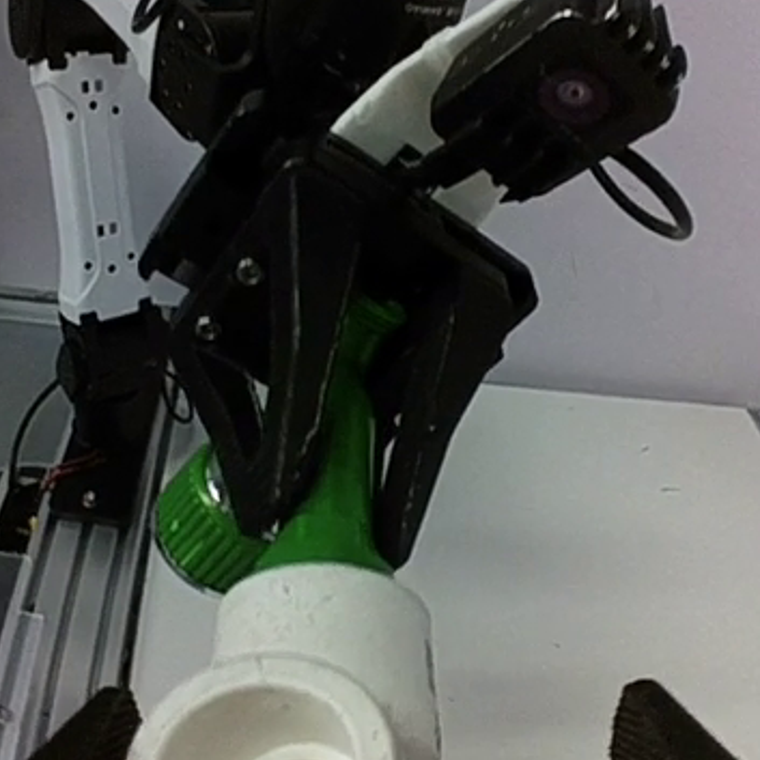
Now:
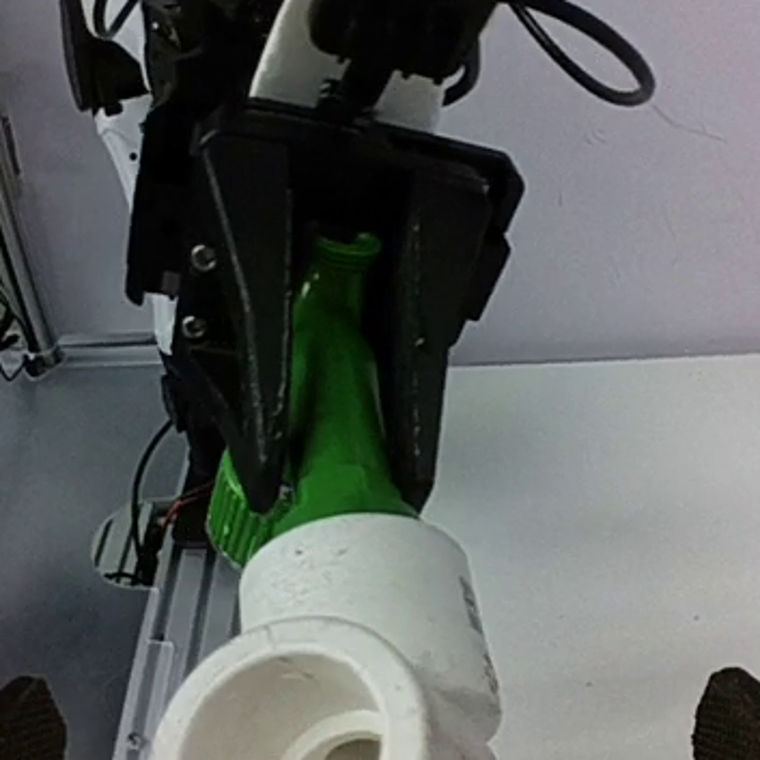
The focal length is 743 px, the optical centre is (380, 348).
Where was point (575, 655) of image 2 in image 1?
[438, 669]
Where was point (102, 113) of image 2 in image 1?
[44, 64]
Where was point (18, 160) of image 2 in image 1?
out of view
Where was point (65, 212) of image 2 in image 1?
out of view
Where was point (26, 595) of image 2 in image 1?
out of view
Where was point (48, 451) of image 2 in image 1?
out of view
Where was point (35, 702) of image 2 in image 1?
on the gripper
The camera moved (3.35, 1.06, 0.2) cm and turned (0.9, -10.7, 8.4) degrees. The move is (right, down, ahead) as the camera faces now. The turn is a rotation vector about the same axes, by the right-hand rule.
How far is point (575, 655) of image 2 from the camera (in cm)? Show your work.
Match in image 1: (438, 669)
Lens distortion: too large to triangulate
Depth by eye ≈ 50.5 cm
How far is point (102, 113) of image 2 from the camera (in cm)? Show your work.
Match in image 1: (44, 64)
Lens distortion: too large to triangulate
Depth by eye ≈ 49.5 cm
